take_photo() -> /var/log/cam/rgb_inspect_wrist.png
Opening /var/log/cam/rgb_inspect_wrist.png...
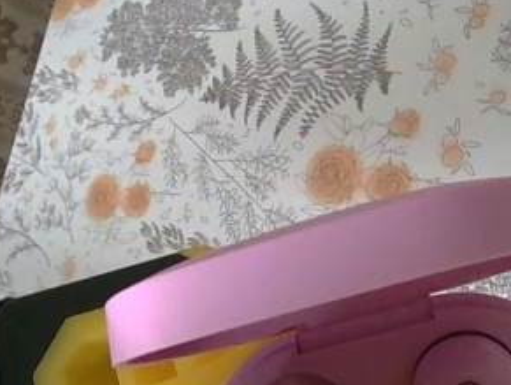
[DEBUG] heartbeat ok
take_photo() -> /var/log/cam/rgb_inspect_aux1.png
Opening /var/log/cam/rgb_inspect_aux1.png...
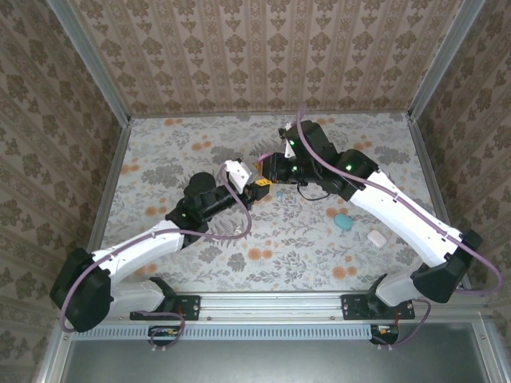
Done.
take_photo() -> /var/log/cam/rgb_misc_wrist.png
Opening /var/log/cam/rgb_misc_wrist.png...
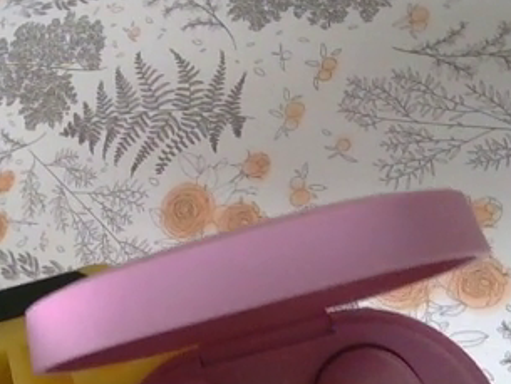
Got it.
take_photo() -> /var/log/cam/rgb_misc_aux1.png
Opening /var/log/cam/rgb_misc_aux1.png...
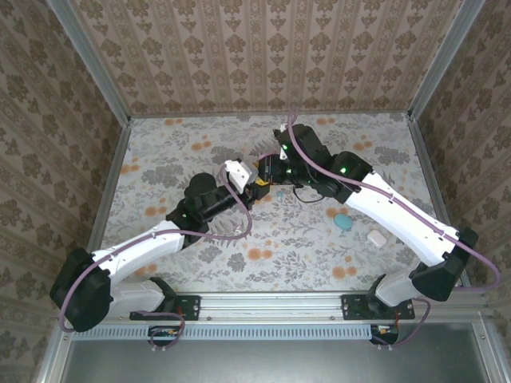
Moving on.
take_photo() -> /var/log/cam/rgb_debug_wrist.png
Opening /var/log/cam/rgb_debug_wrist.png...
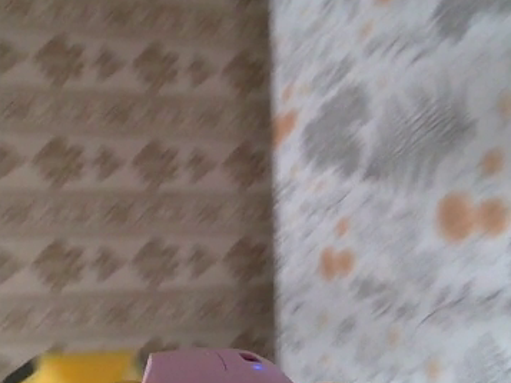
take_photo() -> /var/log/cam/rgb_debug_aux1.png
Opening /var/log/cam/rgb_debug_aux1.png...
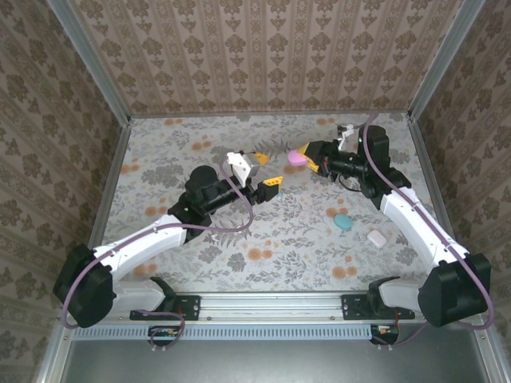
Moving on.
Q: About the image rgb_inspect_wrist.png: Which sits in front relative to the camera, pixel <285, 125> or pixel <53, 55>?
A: pixel <285, 125>
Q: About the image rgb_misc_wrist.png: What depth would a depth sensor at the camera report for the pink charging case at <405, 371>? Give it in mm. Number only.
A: 94
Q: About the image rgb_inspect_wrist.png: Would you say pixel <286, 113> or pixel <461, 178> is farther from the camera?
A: pixel <286, 113>
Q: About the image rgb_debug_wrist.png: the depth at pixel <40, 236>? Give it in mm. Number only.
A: 743
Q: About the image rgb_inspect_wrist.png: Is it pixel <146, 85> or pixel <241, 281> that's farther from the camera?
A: pixel <146, 85>
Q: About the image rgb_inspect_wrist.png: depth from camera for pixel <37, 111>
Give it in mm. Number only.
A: 653
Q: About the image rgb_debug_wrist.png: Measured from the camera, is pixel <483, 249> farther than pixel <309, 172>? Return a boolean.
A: False
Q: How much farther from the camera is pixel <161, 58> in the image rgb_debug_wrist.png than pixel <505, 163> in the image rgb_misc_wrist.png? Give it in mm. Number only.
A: 429
